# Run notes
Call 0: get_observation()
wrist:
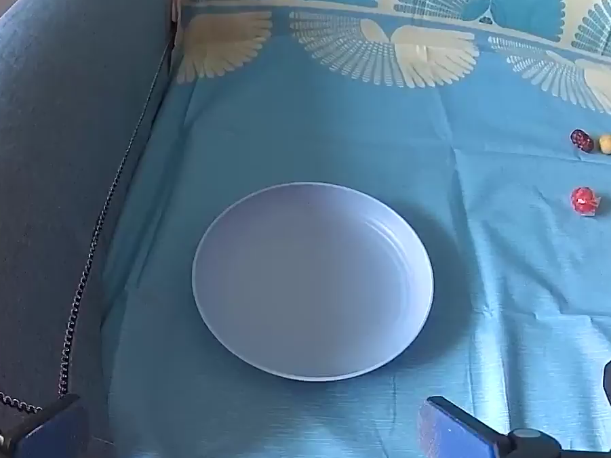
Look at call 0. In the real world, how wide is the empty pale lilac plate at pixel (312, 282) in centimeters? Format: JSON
{"value_cm": 19.6}
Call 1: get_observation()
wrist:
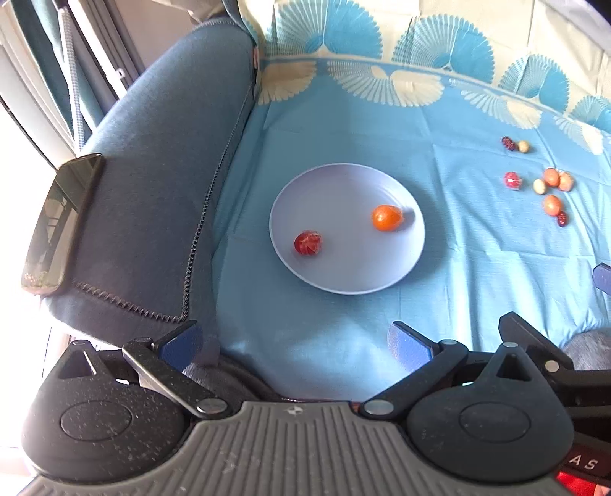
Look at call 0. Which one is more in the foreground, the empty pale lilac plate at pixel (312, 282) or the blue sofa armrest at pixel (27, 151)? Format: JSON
{"value": "blue sofa armrest"}
